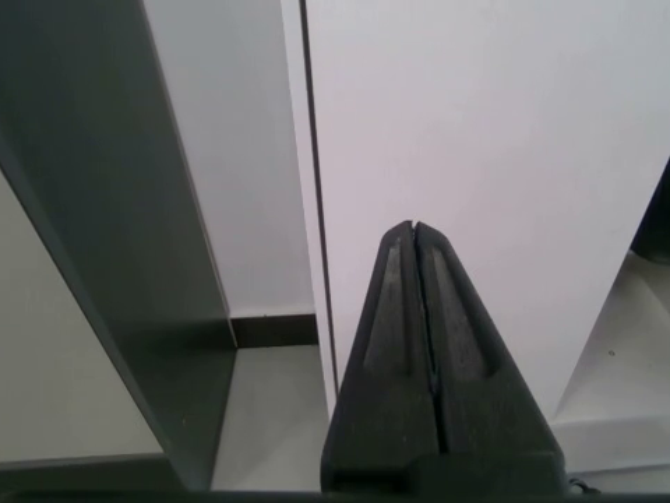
Q1. Tell me how far into the scene pixel (90, 175) sits, measured from the camera. Use millimeters. Use a full sentence.
A1. The range from the camera to pixel (90, 175) is 353 millimeters.

Q2. Pixel (499, 266) vs pixel (244, 21): is the first one farther from the camera? Answer yes or no.
A2. no

Q3. How far back is pixel (251, 49) relative to pixel (524, 169), as seen by the camera in millimeters? Use a full sentence.
A3. In this image, pixel (251, 49) is behind pixel (524, 169) by roughly 202 millimeters.

